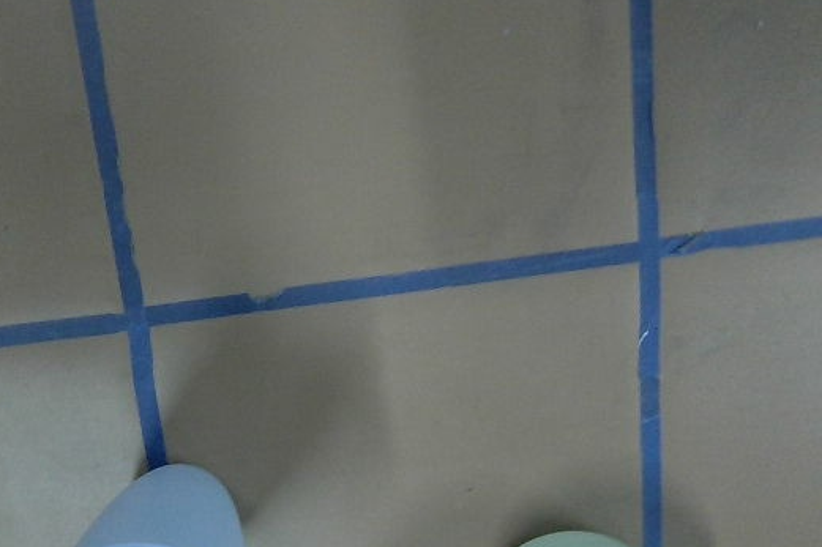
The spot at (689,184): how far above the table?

0.0 centimeters

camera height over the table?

34.2 centimeters

